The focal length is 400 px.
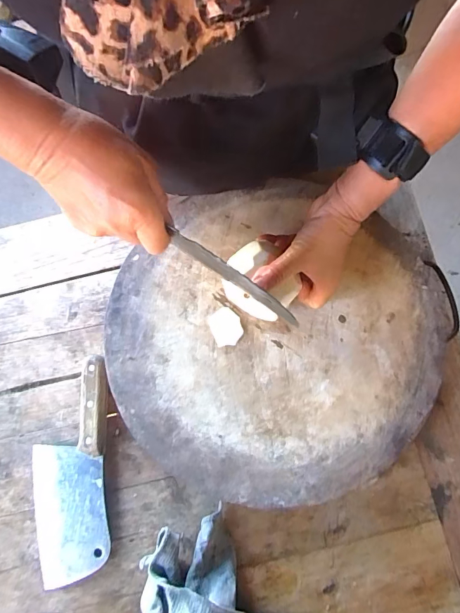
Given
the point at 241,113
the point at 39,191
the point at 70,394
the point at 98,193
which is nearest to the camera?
the point at 98,193

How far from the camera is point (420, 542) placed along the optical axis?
415 millimetres

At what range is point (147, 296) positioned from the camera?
0.423 meters

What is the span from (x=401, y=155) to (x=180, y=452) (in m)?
0.331

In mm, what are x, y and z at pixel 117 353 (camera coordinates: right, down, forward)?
(-117, 49, 415)

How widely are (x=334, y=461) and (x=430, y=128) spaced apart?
30.5cm

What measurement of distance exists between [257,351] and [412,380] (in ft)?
0.522

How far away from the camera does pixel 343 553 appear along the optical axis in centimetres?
41.4

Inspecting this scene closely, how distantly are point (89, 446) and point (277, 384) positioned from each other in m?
0.209

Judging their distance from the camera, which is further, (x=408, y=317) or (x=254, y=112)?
(x=408, y=317)

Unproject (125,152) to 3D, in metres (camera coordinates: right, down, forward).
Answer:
(-0.068, -0.100, 0.258)

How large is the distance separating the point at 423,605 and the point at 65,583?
0.367 meters

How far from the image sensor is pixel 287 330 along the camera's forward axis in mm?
422

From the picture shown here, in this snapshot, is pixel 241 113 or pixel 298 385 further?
pixel 298 385

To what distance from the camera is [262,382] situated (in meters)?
0.411

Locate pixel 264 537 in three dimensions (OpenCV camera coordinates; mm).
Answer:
(36, 244, 419)

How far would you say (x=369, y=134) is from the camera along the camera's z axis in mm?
325

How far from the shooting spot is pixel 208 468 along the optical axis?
0.392 m

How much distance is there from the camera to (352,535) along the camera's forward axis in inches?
16.45

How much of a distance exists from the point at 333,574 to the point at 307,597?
0.034 metres

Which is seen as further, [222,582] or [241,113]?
[222,582]

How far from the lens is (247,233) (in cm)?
43.8

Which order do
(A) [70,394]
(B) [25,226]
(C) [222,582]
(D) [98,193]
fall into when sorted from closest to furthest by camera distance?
(D) [98,193]
(C) [222,582]
(A) [70,394]
(B) [25,226]
